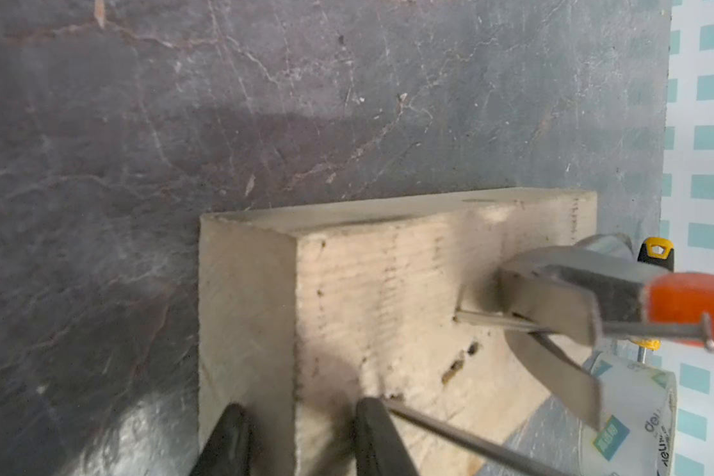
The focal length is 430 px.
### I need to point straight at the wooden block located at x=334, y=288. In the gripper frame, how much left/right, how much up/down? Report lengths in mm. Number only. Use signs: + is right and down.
(7, -30)

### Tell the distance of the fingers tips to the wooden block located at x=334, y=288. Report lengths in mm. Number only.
32

